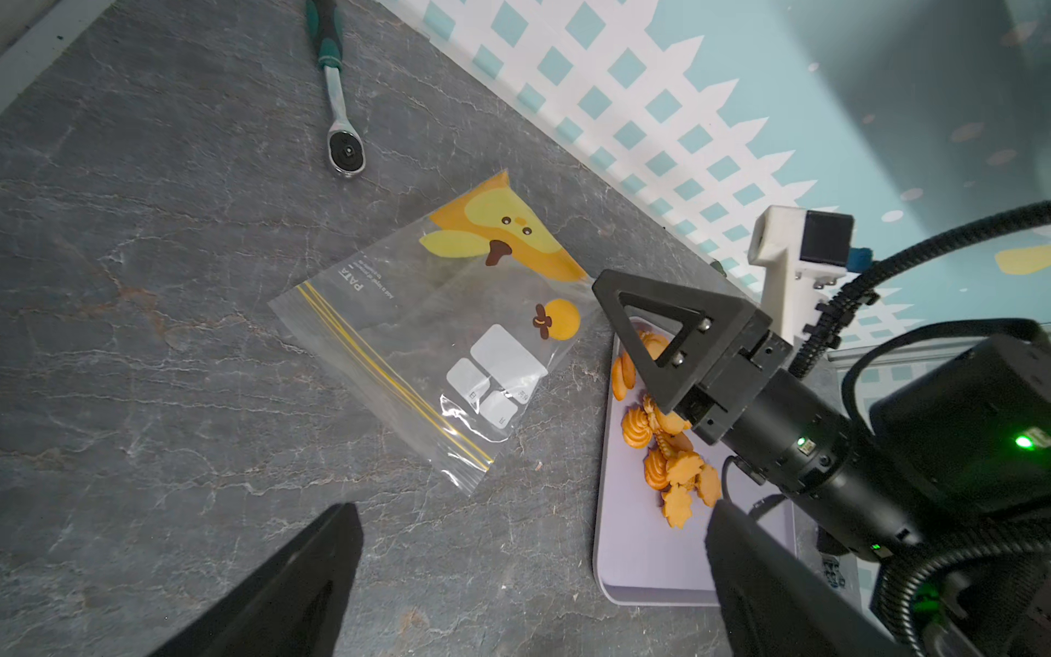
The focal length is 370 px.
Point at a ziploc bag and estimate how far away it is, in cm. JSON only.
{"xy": [443, 320], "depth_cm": 30.9}
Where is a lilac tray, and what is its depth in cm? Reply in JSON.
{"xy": [647, 559], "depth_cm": 37.8}
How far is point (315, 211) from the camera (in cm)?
27.0
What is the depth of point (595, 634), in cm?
33.0
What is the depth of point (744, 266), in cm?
62.8
